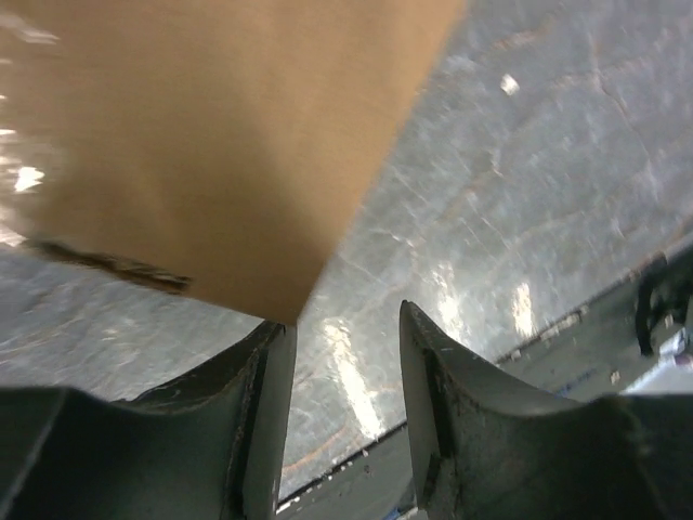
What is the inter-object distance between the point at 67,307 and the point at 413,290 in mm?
133

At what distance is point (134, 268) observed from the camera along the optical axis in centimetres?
8.5

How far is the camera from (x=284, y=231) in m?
0.097

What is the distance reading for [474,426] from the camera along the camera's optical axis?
0.203 ft

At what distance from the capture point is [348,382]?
198mm

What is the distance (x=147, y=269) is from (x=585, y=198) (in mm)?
225

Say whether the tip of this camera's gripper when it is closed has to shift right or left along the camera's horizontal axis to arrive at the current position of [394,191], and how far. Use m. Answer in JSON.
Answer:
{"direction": "right", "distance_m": 0.019}

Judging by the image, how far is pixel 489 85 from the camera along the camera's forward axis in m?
0.174

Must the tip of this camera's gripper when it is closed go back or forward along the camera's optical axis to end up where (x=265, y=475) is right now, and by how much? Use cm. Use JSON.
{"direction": "back", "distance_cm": 5.2}

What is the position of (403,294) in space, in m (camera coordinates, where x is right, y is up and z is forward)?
(0.023, -0.015, 0.194)

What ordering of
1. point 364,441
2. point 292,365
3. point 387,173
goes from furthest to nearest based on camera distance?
point 364,441 > point 387,173 > point 292,365

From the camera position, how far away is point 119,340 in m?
0.142

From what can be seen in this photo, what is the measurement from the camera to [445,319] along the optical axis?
21.3 centimetres

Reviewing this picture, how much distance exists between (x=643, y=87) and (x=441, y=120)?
13.2 centimetres

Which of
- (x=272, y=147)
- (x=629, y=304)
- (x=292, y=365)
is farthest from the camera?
(x=629, y=304)

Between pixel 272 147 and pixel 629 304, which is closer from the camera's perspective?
pixel 272 147

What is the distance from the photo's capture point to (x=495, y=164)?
191 mm

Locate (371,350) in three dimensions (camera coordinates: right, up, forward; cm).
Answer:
(0.9, -4.2, 19.8)

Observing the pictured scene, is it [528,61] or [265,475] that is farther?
[528,61]

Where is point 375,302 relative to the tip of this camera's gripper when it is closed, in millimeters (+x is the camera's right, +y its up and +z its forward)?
(12, 1, 39)

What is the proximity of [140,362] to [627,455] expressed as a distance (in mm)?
151

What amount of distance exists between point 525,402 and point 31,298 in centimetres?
13.7

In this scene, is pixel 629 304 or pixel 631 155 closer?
pixel 631 155

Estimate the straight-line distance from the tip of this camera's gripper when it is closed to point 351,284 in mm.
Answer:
31

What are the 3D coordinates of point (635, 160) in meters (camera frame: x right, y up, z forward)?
(0.161, 0.057, 0.239)

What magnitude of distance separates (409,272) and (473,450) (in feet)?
0.429

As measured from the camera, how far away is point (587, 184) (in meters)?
0.227
